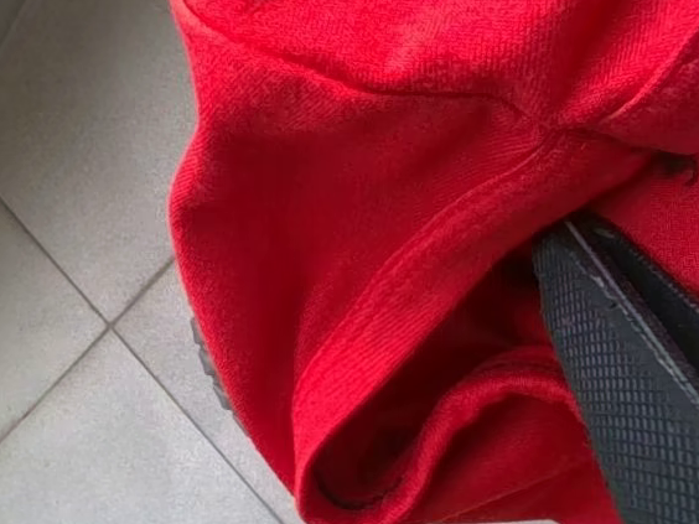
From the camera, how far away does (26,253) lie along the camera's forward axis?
746 mm

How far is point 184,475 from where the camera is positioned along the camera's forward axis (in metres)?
0.792

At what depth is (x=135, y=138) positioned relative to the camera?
0.646 metres

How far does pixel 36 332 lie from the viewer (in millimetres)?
788

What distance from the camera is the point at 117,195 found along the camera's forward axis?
0.677 meters

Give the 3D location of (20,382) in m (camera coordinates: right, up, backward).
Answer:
(-0.359, -0.132, -0.831)

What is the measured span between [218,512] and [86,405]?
0.174m

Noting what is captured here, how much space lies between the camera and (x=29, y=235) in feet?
2.410

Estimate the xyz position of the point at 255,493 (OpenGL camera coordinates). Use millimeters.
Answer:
(-92, -218, -764)

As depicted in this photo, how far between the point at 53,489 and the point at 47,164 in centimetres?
41.2

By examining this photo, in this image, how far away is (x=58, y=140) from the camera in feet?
2.208

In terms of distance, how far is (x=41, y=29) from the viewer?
24.80 inches

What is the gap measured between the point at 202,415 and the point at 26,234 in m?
0.243

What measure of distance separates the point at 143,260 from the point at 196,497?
0.260m

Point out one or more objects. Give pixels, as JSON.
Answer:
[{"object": "garment", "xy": [436, 42]}]
